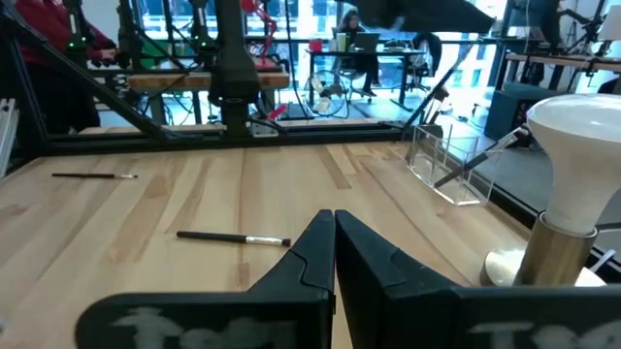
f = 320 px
Report the point-to-point distance between point x=357, y=76 and point x=553, y=55. Measure in m. 1.97 metres.
Find the distance between point x=591, y=192 and the camera. Measure in m. 0.22 metres.
Which has more distance from the camera: point x=579, y=110 or point x=357, y=76? Point x=357, y=76.
depth of point x=78, y=48
Measure in m. 1.47 metres.
